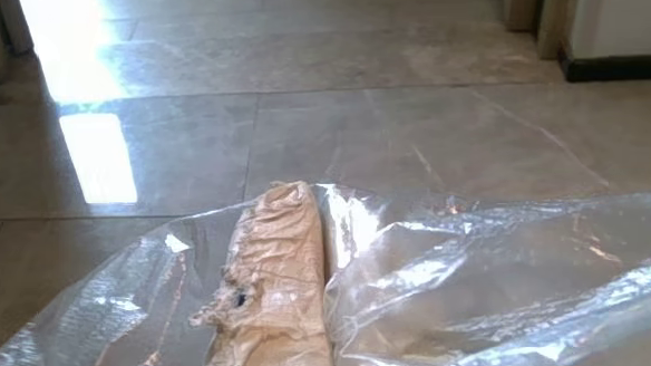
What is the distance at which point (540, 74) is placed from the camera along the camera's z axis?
146.2 cm

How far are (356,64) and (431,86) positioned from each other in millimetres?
175

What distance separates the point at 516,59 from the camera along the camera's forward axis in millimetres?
1513

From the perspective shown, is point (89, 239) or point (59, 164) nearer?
point (89, 239)

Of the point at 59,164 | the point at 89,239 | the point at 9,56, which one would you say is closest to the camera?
the point at 89,239

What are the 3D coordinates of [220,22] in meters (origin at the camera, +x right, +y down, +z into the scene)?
(-0.251, -0.370, 1.709)

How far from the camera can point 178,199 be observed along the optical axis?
47.12 inches

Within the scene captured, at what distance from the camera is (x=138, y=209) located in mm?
1178

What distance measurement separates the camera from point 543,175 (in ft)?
3.985

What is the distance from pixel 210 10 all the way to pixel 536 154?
889mm

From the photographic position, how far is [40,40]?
168.0 centimetres

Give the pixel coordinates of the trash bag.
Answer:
[541, 338]

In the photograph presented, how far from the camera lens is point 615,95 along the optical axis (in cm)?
139.4

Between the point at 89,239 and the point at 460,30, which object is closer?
the point at 89,239

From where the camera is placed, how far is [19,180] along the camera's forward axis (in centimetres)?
125.2

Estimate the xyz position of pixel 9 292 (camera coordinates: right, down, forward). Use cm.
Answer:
(-47.5, 16.4, 103.4)

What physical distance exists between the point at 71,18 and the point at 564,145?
1.193 metres

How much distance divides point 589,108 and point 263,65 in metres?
0.636
